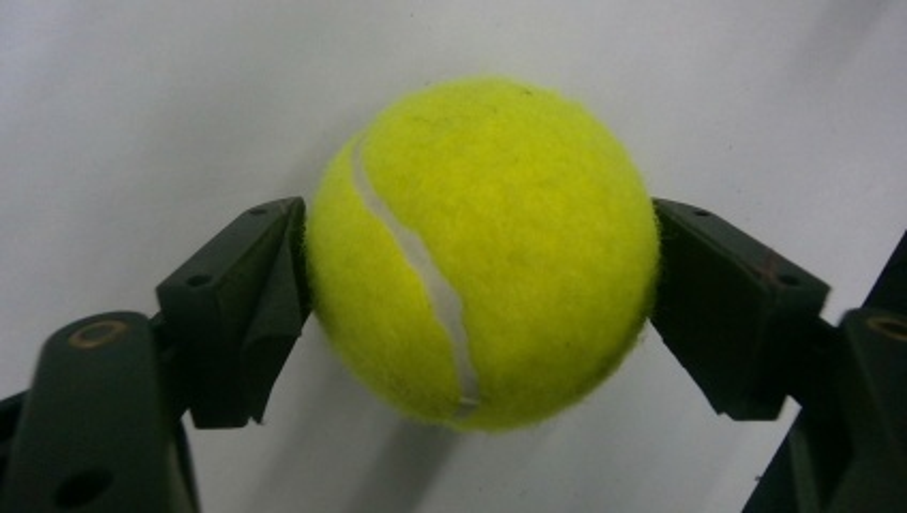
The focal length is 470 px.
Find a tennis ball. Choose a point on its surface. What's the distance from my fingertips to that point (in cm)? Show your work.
Where the fingertips would meet: at (474, 236), depth ≈ 10.8 cm
Tennis ball: at (482, 234), depth ≈ 6.8 cm
Forward = object depth − fingertip depth = 6.8 − 10.8 = -4.0 cm
Right of the fingertips ≈ -0.1 cm
Down from the fingertips ≈ 0.1 cm
Straight-line distance = √(forward² + right² + down²) = √((-4.0)² + (-0.1)² + 0.1²) = 4.0 cm
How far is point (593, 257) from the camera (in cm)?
7.2
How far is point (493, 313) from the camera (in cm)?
6.9
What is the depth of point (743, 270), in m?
0.075
